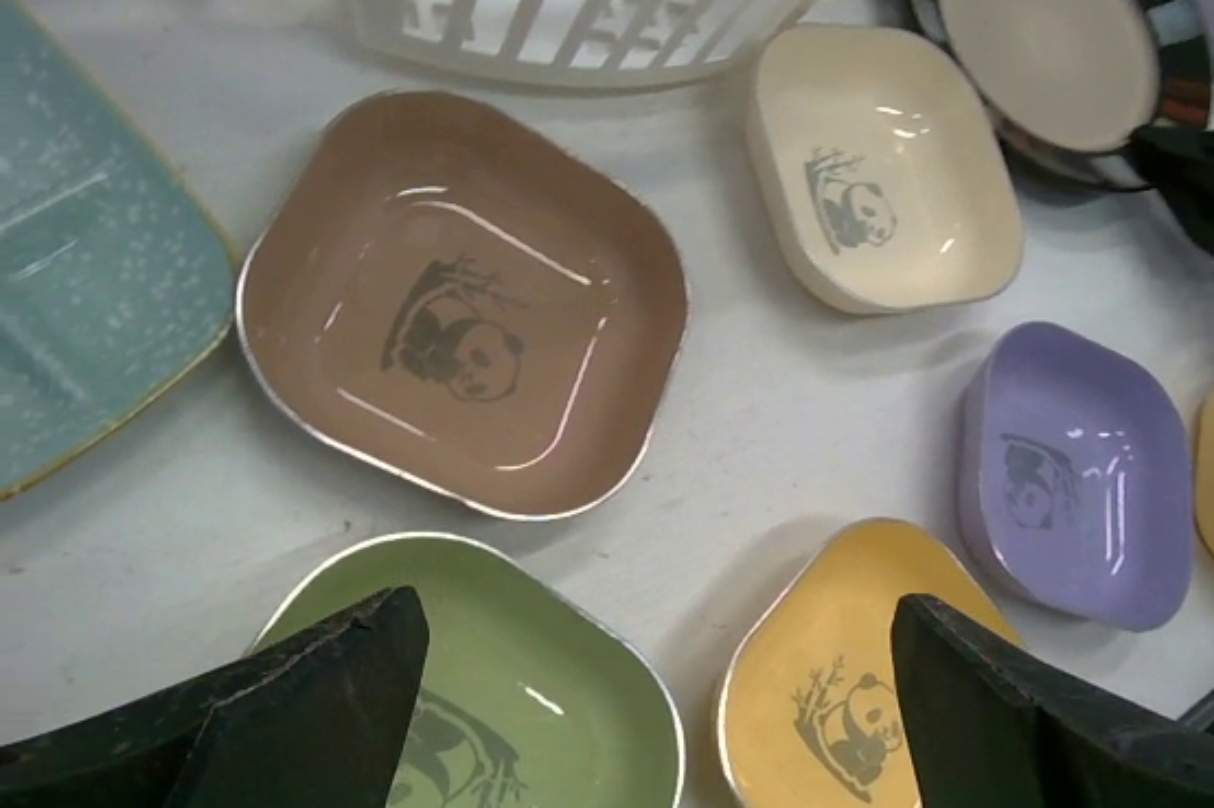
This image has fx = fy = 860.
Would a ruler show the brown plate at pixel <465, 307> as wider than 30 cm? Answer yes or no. no
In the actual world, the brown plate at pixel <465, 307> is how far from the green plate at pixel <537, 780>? about 17.8 cm
